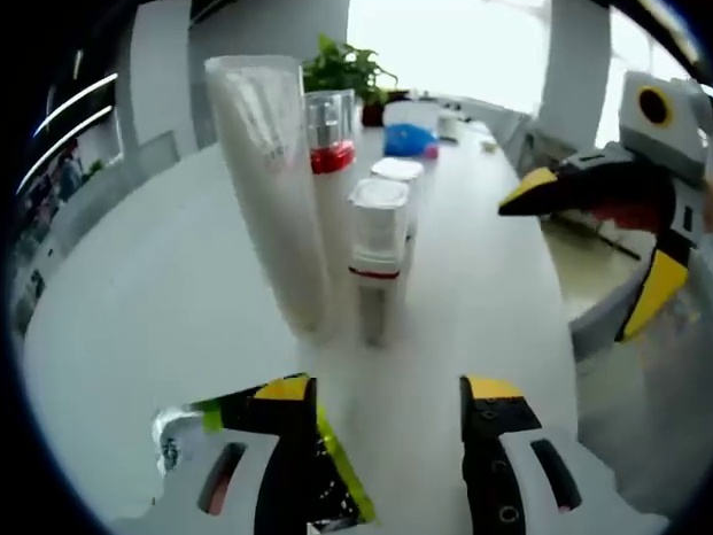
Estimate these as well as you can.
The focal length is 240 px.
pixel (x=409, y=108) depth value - 47.9 cm
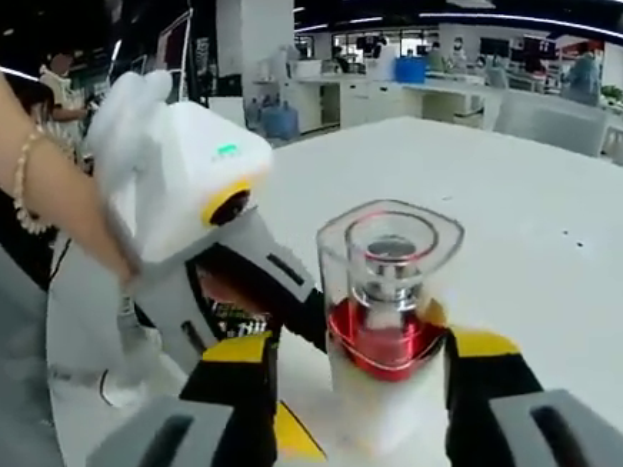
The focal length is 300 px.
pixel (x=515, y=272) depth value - 28.0 cm
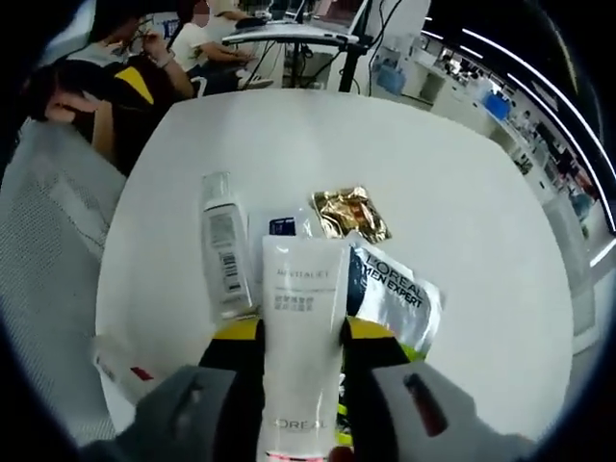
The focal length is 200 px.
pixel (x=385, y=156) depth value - 25.2 cm
